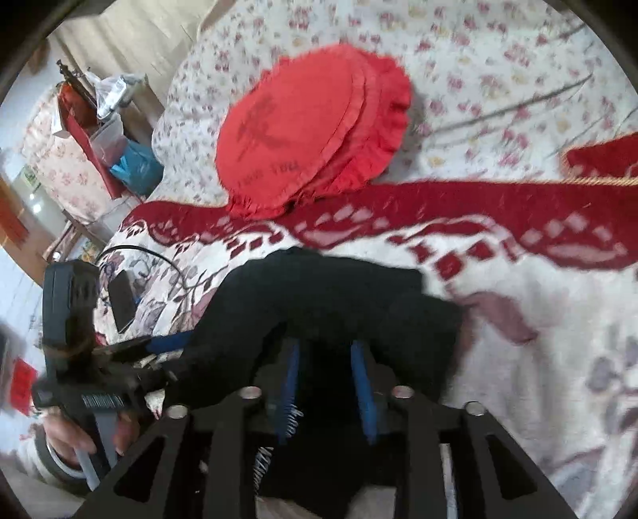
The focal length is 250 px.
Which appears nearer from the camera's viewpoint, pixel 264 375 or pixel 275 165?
pixel 264 375

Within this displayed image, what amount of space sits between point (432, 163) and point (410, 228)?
0.215 metres

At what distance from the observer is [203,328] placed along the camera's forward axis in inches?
7.97

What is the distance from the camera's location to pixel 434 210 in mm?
227

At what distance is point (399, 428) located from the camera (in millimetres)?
64

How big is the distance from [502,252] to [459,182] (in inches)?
4.96

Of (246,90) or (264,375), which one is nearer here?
(264,375)

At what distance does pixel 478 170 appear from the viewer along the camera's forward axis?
0.983 feet

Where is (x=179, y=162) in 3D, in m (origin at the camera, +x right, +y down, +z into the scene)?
(-0.505, -0.427, 0.695)

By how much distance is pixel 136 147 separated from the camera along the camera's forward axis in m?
0.784

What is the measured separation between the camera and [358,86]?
10.56 inches

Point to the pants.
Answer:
(319,296)

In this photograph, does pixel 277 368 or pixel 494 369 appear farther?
pixel 494 369

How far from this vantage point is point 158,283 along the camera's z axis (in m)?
0.436

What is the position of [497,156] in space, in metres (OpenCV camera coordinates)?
(0.283, -0.203, 0.280)

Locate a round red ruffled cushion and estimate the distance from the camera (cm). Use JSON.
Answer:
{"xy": [311, 132], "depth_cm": 30.9}

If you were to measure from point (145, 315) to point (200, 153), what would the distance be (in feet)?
1.661

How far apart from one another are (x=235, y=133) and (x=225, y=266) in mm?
264

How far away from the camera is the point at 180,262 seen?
429 mm
